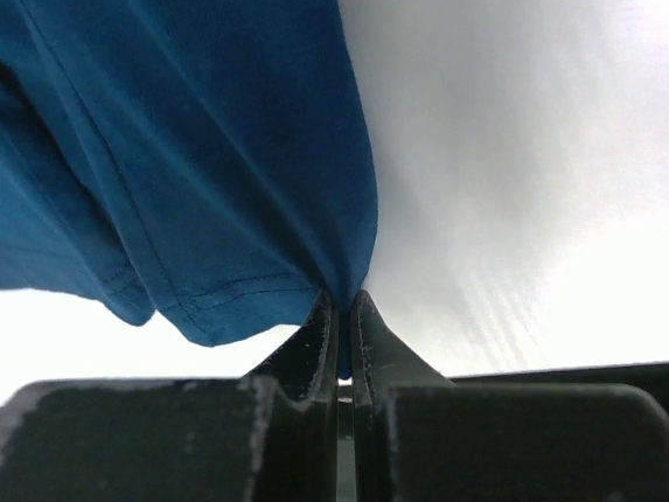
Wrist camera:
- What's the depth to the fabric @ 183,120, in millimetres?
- 129 mm
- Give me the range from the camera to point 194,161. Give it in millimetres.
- 134 mm
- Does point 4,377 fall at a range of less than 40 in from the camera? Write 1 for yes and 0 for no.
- 1
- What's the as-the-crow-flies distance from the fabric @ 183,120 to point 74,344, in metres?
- 0.22 m
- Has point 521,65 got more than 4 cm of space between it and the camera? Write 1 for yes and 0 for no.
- 1
